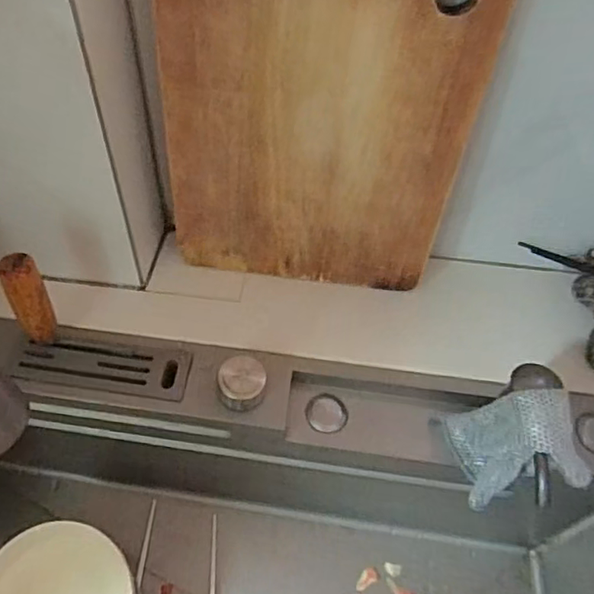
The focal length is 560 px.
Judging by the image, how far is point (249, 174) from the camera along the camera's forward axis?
501 millimetres

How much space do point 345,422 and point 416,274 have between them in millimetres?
162

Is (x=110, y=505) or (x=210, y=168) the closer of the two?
(x=210, y=168)

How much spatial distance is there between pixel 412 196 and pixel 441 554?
399 mm

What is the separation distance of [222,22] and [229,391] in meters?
0.298

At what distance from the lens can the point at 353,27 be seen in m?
0.397

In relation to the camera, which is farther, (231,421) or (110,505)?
(110,505)

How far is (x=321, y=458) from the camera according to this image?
0.532 m

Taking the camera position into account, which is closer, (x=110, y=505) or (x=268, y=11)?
(x=268, y=11)

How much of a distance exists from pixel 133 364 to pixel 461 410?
310 mm

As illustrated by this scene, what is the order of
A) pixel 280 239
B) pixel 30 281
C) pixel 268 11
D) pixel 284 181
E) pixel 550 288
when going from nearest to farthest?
pixel 268 11
pixel 30 281
pixel 284 181
pixel 280 239
pixel 550 288

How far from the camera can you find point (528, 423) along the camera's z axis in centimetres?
42.6

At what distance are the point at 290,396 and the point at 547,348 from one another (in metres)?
0.289

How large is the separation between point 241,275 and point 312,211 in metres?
0.112

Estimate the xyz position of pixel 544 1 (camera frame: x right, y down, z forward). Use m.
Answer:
(0.468, -0.564, 1.093)

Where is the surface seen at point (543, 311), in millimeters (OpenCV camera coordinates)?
(262, 15, 625)

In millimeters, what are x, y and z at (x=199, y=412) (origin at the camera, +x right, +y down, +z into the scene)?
(-91, 107, 514)

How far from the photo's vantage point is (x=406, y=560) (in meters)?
0.631

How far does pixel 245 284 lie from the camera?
22.80 inches

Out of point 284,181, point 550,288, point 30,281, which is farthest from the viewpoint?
point 550,288

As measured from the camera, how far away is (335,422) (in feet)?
1.761

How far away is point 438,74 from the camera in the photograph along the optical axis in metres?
0.417

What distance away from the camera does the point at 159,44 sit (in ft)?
1.368
